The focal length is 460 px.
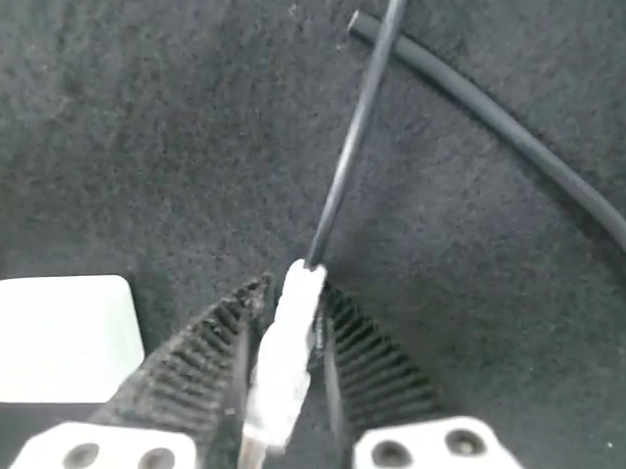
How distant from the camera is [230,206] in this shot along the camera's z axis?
122 mm

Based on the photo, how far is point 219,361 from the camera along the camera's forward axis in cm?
9.4

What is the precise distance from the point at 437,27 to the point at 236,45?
0.046 meters

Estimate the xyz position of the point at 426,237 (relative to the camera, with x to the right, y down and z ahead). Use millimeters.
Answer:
(30, 1, 121)

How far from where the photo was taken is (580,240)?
119 millimetres

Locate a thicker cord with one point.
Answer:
[502, 134]

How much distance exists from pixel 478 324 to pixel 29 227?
12.6 cm

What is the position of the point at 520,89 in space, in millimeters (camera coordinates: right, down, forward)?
(48, -34, 108)

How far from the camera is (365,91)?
110 mm

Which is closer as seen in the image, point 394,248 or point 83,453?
point 83,453

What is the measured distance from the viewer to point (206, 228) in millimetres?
124

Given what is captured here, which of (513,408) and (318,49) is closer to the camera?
(318,49)

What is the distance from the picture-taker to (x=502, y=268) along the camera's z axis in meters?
0.123

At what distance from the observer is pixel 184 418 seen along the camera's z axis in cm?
8.2

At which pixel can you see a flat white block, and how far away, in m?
(57, 339), 0.130 m

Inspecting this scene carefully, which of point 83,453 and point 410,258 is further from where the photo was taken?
point 410,258

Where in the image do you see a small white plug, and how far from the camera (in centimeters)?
[282, 348], 11.2 centimeters

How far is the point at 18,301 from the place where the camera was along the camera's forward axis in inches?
5.17

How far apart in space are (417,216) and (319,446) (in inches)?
3.11

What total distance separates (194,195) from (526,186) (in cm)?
8.4
